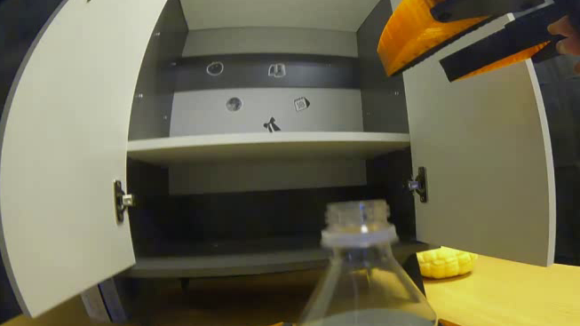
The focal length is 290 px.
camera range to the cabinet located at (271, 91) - 72.9 centimetres
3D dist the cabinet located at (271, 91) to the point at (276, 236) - 41.4 centimetres
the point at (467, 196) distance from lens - 30.4 centimetres
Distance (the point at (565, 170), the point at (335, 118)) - 84.2 centimetres
